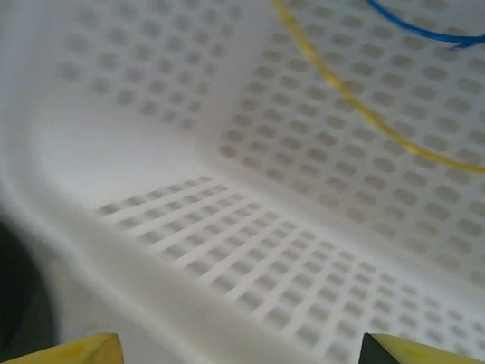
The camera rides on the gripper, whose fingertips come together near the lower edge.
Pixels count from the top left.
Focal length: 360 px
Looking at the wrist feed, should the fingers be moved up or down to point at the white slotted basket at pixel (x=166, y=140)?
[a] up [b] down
a
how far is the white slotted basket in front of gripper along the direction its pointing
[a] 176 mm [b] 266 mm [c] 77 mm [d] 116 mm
d
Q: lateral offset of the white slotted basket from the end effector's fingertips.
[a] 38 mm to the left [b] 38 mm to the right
a
